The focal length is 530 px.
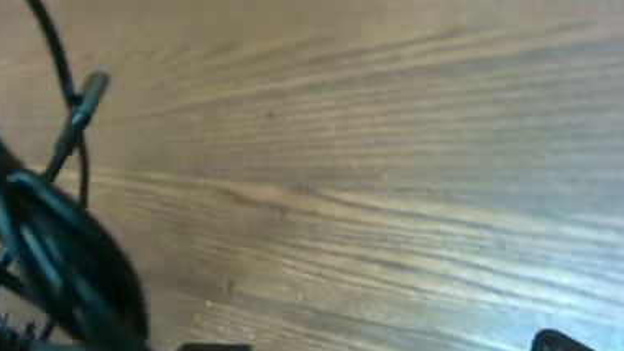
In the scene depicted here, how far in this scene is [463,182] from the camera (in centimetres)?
30.8

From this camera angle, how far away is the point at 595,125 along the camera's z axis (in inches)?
11.48

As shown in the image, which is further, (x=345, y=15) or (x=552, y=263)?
(x=345, y=15)

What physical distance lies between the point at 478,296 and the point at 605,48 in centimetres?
15.6

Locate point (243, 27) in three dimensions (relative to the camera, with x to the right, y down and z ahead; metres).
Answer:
(-0.056, -0.122, 0.431)

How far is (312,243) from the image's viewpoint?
33.0cm

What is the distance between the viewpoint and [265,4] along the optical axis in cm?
43.2

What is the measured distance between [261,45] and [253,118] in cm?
6.7

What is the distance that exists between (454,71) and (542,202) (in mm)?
100

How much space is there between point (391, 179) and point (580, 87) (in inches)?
4.54

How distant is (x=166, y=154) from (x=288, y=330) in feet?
0.57

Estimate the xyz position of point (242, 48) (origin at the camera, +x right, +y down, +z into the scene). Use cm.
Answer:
(-5.6, -10.2, 42.3)

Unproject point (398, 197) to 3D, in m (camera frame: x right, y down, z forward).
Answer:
(0.051, 0.013, 0.321)

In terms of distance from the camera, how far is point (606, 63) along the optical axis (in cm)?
30.2

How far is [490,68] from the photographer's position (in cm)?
32.9

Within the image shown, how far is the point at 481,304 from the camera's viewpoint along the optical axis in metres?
0.28

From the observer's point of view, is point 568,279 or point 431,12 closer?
point 568,279

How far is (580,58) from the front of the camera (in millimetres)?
309

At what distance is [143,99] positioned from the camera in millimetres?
447

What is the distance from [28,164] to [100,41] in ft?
0.45

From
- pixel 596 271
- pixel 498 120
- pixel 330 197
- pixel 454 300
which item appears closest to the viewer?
pixel 596 271

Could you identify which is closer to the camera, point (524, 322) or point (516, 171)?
point (524, 322)

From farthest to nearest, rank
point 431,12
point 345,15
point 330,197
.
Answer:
point 345,15, point 431,12, point 330,197
